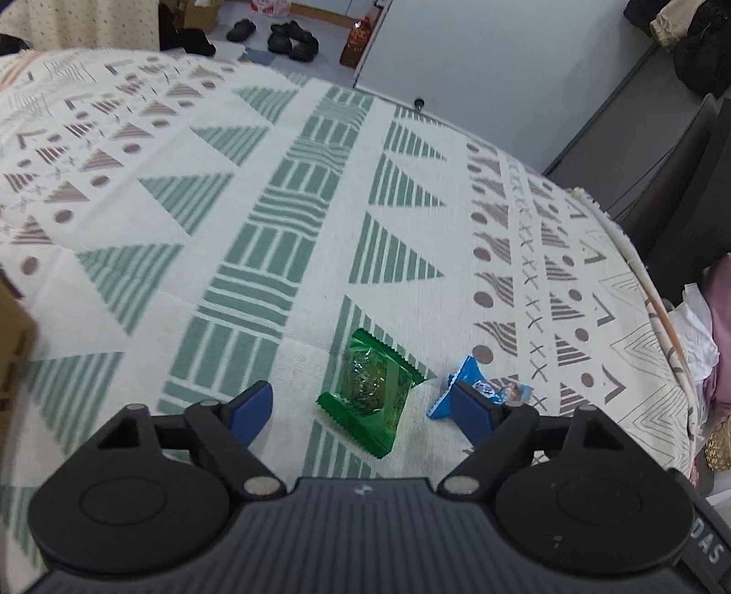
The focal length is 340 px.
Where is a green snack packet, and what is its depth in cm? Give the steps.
Location: (377, 378)
Opposite edges: (349, 433), (394, 350)
Size in pixels = √((394 − 349)² + (433 − 350)²) = 94 px
True size ≈ 5.1 cm
Depth = focal length × true size / size in pixels = 340 × 5.1 / 94 = 18.4 cm
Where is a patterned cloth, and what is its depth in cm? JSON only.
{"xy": [204, 225], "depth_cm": 20.9}
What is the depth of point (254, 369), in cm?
17.4
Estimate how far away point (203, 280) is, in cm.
18.9
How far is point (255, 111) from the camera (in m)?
0.29
